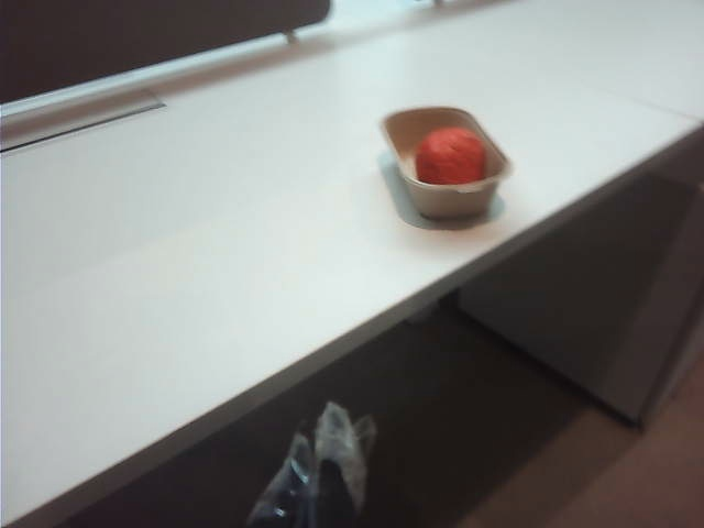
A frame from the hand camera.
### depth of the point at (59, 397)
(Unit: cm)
36 centimeters.

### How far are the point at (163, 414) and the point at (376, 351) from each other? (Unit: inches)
39 inches.

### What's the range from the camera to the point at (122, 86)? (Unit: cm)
84 centimeters.

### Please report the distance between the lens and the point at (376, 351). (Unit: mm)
1321 millimeters.

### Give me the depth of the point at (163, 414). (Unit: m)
0.34 meters.

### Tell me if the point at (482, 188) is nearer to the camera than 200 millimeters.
No.

